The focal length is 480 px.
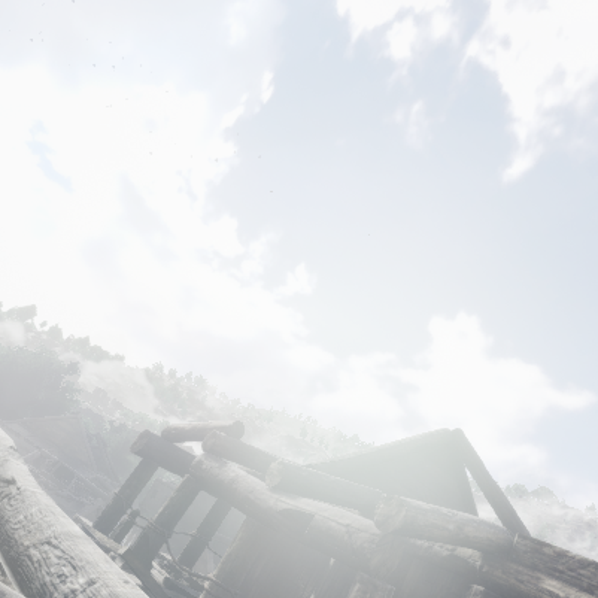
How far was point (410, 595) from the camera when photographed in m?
7.13

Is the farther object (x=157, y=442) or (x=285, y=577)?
(x=157, y=442)

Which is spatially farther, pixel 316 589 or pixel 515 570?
pixel 316 589

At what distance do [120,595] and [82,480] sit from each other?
26946 mm

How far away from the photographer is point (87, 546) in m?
3.15

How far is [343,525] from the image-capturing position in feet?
19.3

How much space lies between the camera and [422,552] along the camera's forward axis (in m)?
7.34

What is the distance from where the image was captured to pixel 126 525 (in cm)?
935

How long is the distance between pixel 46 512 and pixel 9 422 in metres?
42.6

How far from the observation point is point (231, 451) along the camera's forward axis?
9.16 metres

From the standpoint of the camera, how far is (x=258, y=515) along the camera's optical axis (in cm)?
694

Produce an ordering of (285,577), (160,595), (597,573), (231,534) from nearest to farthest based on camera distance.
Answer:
(597,573)
(160,595)
(285,577)
(231,534)

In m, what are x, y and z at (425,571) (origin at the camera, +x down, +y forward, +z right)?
(4.08, 7.23, 1.84)

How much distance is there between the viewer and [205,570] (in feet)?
85.7

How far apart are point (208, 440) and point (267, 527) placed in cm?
268

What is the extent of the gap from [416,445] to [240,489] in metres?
6.76

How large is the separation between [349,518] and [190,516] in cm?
4061

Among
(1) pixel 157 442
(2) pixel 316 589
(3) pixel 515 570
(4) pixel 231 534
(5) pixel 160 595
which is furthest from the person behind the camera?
(4) pixel 231 534

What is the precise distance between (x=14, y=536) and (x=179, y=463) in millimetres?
7761

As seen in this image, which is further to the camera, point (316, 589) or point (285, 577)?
point (285, 577)

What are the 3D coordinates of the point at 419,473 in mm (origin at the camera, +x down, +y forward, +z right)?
(4808, 13274, 3209)

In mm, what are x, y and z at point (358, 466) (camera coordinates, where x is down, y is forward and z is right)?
(4012, 11443, 1352)

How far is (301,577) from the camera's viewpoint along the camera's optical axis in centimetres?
850
